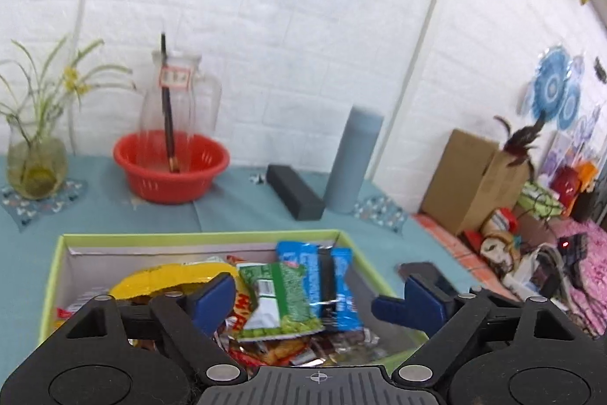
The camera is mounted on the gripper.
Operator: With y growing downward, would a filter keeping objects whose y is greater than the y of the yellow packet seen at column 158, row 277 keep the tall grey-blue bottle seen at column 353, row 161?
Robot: no
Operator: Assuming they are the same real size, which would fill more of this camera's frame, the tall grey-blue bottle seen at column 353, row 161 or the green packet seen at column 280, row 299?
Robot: the green packet
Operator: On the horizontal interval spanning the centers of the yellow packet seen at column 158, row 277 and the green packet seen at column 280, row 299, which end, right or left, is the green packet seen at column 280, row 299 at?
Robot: right
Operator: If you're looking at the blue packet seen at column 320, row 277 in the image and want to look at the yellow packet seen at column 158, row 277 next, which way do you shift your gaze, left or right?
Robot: left
